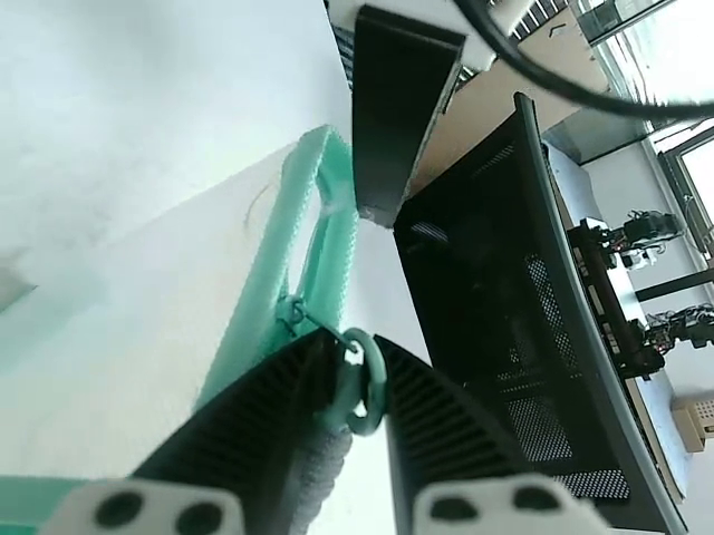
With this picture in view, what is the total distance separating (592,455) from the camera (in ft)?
1.775

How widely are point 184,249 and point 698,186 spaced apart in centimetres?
246.3

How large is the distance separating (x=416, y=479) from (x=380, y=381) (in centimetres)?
3.5

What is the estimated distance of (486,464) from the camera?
0.086 m

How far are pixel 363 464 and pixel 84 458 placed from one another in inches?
8.72

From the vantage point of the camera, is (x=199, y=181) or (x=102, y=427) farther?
(x=199, y=181)

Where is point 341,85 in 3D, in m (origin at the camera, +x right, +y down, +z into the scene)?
(-0.029, -0.208, 0.574)

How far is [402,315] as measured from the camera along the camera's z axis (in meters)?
0.527

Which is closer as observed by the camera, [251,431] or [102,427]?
[251,431]

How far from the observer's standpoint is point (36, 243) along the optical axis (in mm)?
271

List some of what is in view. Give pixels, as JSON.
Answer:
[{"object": "window", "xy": [658, 66]}]

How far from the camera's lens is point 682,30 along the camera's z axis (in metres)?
2.081

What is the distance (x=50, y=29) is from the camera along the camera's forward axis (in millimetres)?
315

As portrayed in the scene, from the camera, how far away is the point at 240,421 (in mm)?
97

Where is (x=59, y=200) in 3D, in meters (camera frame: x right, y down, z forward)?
(-0.176, -0.039, 0.288)

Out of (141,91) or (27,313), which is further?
(141,91)

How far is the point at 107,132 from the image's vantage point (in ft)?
1.067

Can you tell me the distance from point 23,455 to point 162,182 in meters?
0.184
